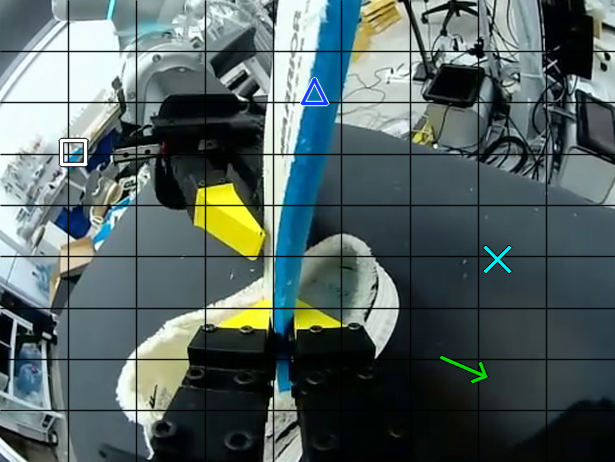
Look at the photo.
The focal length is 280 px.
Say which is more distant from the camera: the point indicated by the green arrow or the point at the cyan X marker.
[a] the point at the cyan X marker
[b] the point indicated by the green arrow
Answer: [a] the point at the cyan X marker
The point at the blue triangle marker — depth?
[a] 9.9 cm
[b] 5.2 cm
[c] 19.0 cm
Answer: [b] 5.2 cm
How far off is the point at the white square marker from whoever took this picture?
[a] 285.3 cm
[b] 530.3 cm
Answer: [a] 285.3 cm
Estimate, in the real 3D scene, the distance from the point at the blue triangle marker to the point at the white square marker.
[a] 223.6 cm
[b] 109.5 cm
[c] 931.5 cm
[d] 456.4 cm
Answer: [d] 456.4 cm
